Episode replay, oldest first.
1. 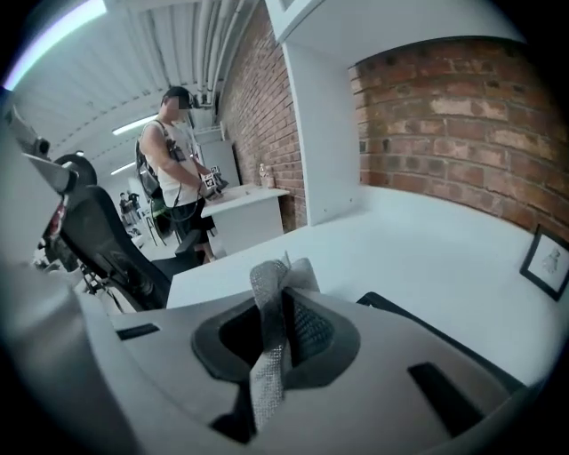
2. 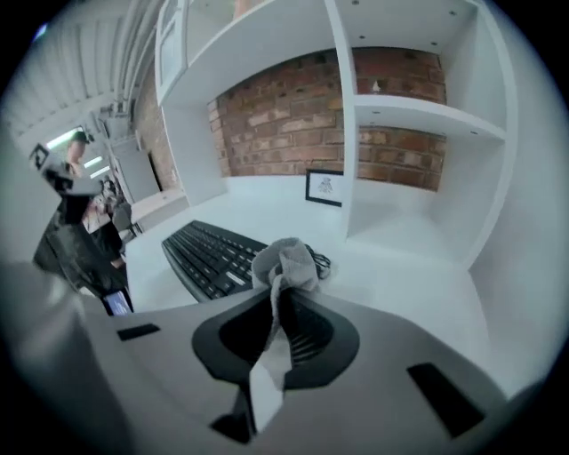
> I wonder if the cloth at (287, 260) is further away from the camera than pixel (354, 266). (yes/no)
No.
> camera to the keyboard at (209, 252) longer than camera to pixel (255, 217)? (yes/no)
No.
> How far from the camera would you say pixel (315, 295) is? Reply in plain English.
I'd estimate 3.5 inches.
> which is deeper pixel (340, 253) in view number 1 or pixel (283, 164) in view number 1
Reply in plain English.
Pixel (283, 164) in view number 1 is farther.
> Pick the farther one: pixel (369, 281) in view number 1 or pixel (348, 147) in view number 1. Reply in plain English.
Pixel (348, 147) in view number 1 is further.
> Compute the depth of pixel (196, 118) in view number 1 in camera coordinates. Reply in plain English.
It's 92.3 inches away.
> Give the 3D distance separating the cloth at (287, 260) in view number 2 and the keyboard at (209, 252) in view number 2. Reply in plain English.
Straight line: 9.1 inches.
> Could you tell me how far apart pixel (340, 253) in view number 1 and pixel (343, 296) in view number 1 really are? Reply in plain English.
That's roughly 3.9 inches.
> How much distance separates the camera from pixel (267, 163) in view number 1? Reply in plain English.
Depth: 46.9 inches.
